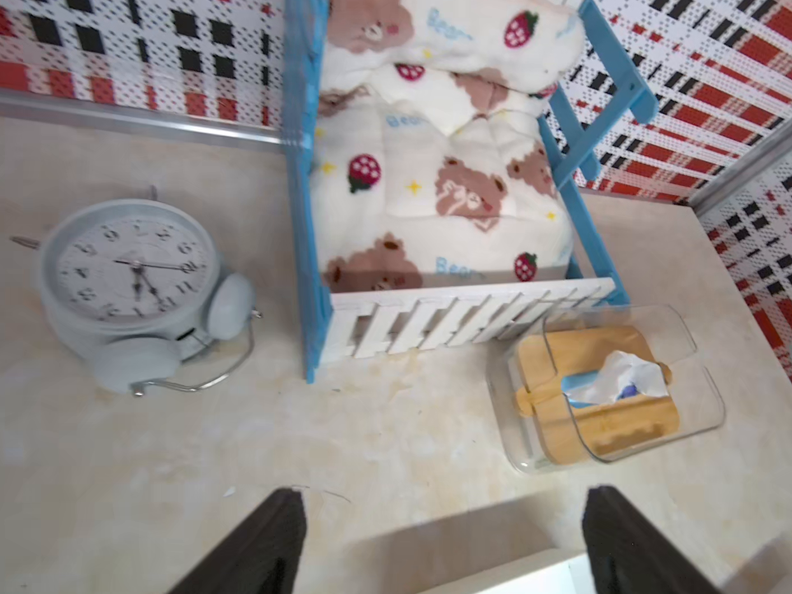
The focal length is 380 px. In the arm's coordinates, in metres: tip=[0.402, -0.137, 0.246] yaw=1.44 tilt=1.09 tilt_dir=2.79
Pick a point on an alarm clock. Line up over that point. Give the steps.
Alarm clock: at (141, 296)
Going straight down, the gripper lands at: (321, 543)
Offset right in the picture ~ -0.150 m
Offset up in the picture ~ 0.136 m
Picture right, in the arm's axes = (cos(yaw), sin(yaw)) = (cos(1.44), sin(1.44)) = (0.130, 0.991)
Picture up, in the arm's axes = (-sin(yaw), cos(yaw)) = (-0.991, 0.130)
Move = offset right * picture right + offset up * picture up = -0.150 * (0.130, 0.991) + 0.136 * (-0.991, 0.130) = (-0.154, -0.131) m
New position = tip + move = (0.402, -0.137) + (-0.154, -0.131) = (0.248, -0.268) m
Distance to move = sqrt((-0.154)**2 + (-0.131)**2) = 0.202 m
Already lined up (within 0.02 m)? 0.202 >= 0.02, so no
